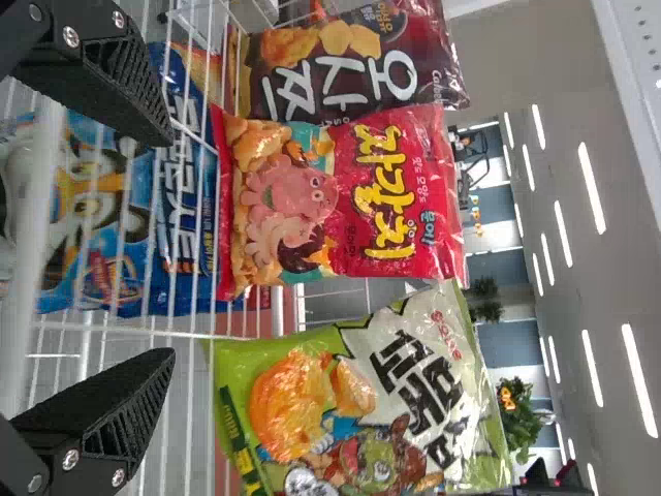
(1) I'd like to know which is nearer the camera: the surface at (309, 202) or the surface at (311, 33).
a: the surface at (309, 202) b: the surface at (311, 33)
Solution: a
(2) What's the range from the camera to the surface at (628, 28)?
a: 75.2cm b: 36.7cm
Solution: b
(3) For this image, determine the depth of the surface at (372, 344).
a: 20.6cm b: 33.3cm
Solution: b
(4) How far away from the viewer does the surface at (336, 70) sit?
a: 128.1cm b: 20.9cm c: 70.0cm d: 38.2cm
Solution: d
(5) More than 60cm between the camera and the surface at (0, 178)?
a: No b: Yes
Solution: a
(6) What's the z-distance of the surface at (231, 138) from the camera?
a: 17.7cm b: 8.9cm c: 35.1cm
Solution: c
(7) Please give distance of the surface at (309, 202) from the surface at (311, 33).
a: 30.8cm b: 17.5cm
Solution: b
